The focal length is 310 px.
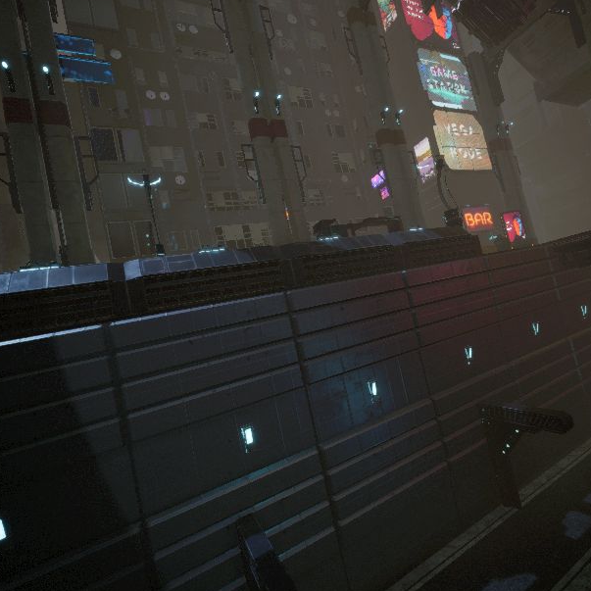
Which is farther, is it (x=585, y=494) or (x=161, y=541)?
(x=585, y=494)

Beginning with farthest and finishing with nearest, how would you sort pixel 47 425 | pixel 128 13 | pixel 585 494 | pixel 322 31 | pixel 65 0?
1. pixel 322 31
2. pixel 128 13
3. pixel 65 0
4. pixel 585 494
5. pixel 47 425

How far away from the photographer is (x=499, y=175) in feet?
87.8

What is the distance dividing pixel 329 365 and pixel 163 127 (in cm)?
2074

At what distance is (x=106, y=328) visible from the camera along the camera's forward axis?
978 cm

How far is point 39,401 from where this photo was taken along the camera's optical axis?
8.66 meters

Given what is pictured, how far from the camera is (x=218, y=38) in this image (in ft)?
82.9

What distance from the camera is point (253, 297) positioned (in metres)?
11.9

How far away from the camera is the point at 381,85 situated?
73.4 ft

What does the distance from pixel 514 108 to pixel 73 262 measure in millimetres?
64422

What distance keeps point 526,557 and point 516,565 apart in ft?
2.05

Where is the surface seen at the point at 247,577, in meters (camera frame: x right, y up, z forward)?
(-1.47, -8.67, 9.58)

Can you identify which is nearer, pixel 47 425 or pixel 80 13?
pixel 47 425

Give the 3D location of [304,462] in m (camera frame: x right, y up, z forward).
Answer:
(0.33, -6.02, 11.27)

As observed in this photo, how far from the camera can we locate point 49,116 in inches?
535

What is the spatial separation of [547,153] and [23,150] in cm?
6283

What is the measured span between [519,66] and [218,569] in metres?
72.7

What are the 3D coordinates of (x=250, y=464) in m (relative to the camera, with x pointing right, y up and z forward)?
(-1.54, -5.79, 10.73)

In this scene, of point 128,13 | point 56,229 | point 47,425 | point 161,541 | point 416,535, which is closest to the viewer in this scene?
point 47,425

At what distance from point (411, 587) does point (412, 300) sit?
11.2 m

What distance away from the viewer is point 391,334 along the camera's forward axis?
541 inches

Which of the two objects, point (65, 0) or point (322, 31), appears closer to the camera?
point (65, 0)

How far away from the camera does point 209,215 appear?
22786 millimetres
